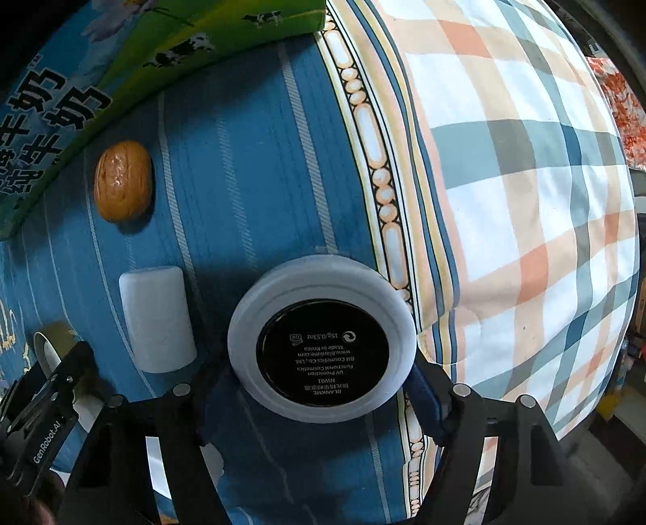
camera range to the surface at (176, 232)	0.098 m
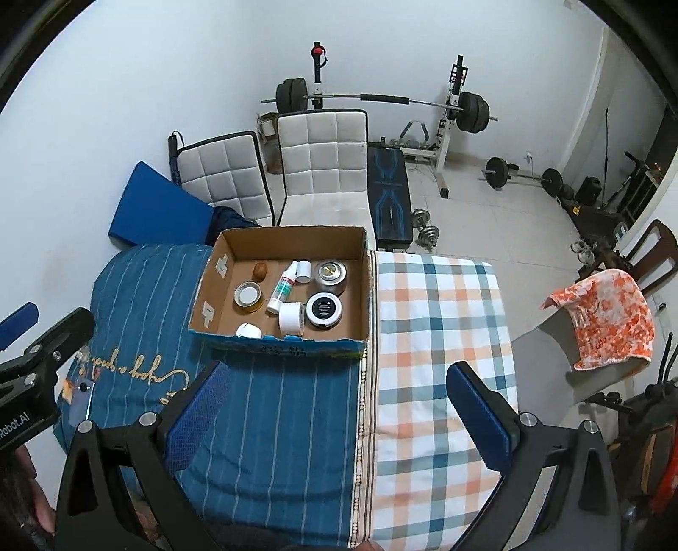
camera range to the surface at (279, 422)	0.445 m
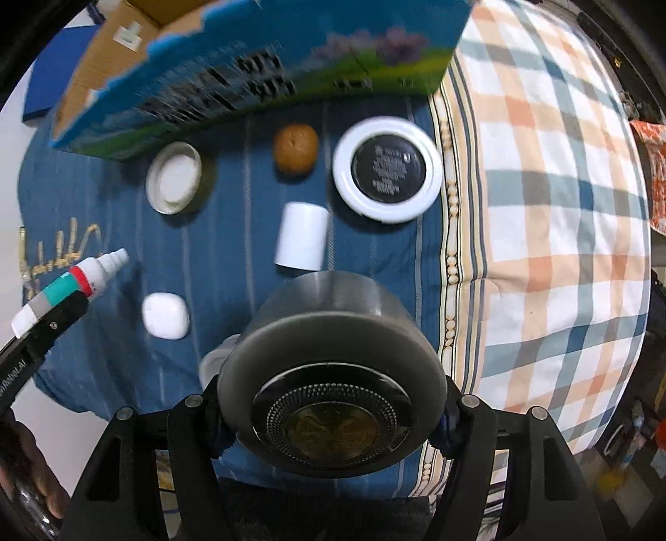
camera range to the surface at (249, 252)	0.176 m
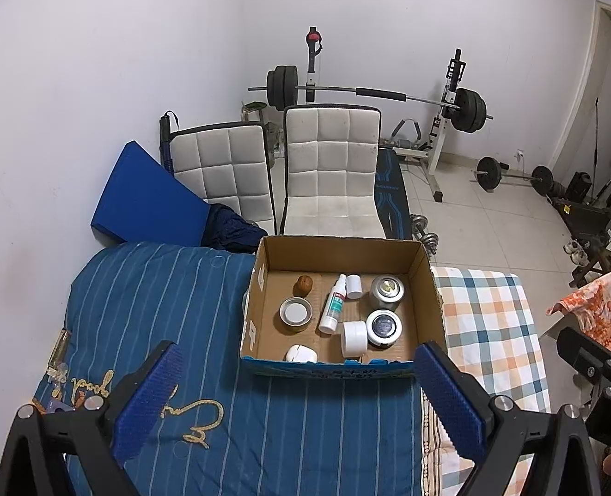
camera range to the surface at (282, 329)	0.544 m
